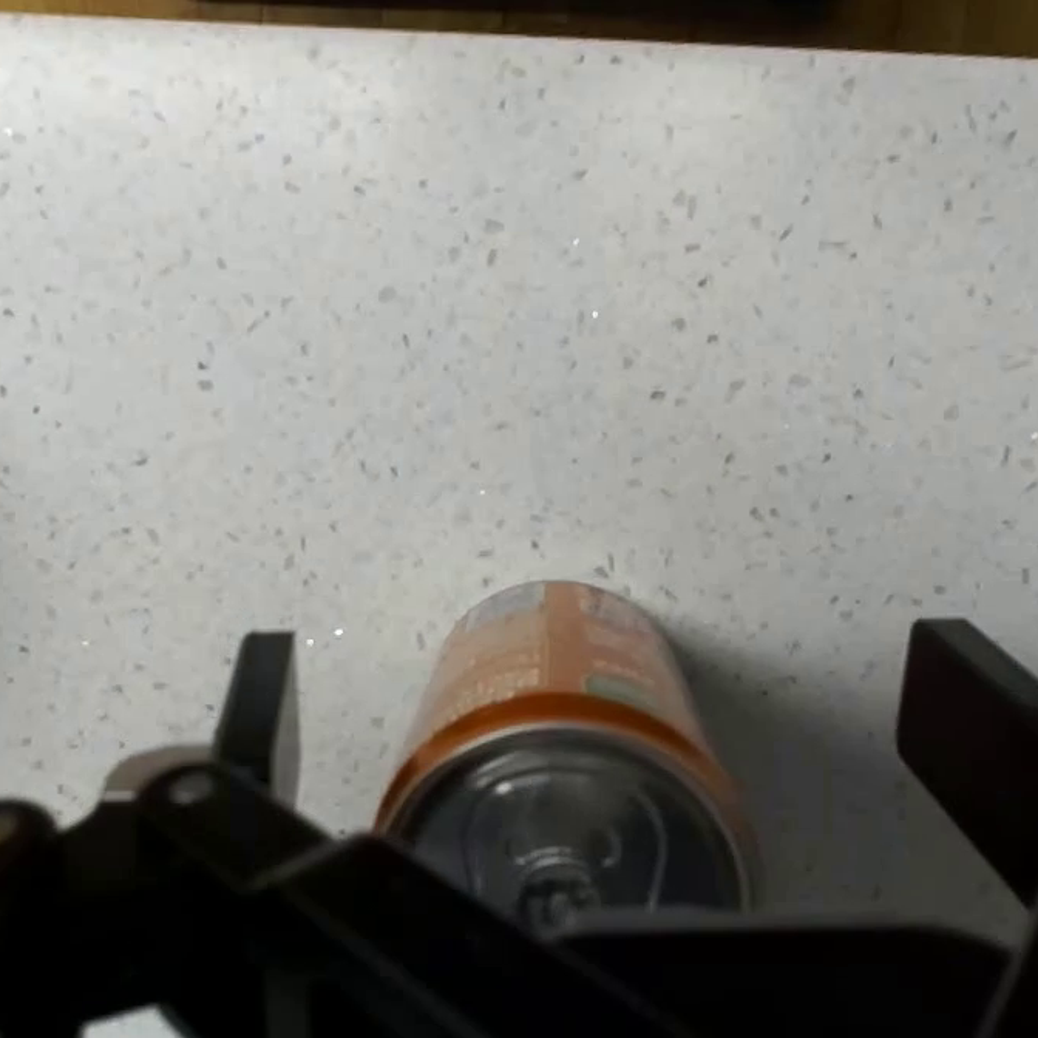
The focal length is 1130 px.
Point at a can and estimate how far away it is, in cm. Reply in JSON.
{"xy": [559, 800], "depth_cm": 16.0}
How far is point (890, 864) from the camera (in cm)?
26.1
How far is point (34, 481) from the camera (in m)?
0.27
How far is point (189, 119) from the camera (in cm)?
25.6
